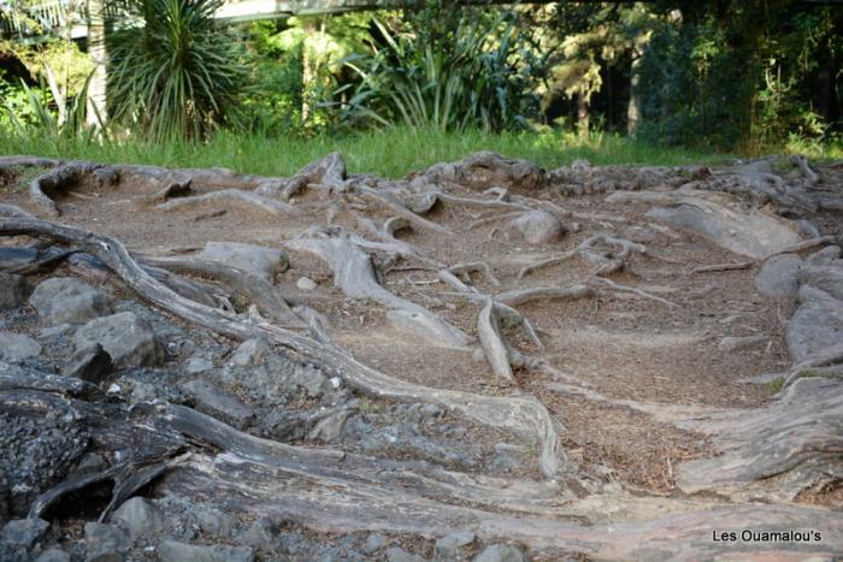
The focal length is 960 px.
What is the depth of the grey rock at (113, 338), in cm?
388.7
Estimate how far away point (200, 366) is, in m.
3.995
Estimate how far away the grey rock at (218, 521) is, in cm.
302.3
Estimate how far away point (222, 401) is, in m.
3.646
